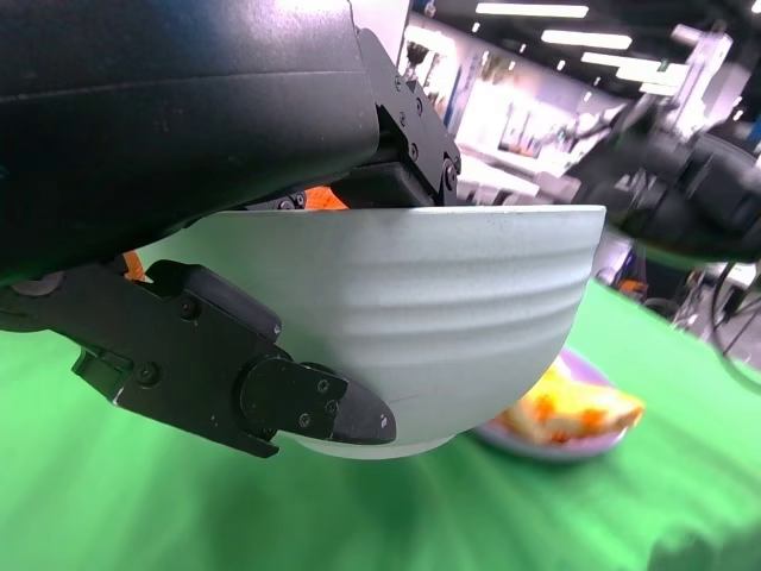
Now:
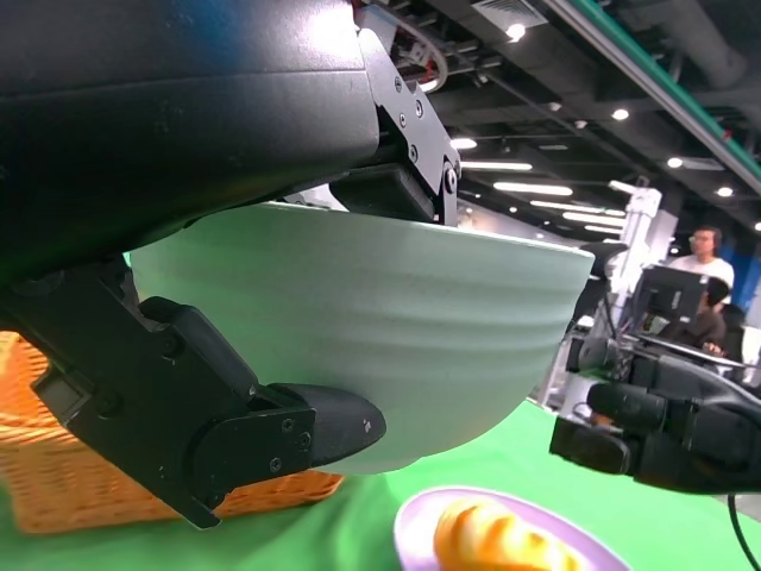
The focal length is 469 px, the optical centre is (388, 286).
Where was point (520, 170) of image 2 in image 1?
[572, 17]
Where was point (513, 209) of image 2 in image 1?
[560, 65]
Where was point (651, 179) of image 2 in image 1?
[729, 23]
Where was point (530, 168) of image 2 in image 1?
[586, 12]
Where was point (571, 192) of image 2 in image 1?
[630, 41]
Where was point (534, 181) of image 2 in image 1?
[588, 29]
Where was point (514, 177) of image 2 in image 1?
[565, 25]
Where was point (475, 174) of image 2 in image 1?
[520, 21]
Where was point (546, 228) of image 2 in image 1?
[596, 86]
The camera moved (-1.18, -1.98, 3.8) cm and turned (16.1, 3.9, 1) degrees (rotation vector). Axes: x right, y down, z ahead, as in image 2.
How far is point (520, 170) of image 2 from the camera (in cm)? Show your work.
In image 1: (572, 17)
Lens distortion: small
Without the rotation = (572, 17) rotated by (-16.1, -3.9, -1) degrees = (516, 173)
Shift in x = 516 - 520 = -4 px, too small to triangulate
Depth ≈ 553.5 cm
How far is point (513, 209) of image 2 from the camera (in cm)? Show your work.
In image 1: (560, 65)
Lens distortion: small
Without the rotation = (560, 65) rotated by (-16.1, -3.9, -1) degrees = (509, 211)
Shift in x = 509 - 513 = -4 px, too small to triangulate
Depth ≈ 565.5 cm
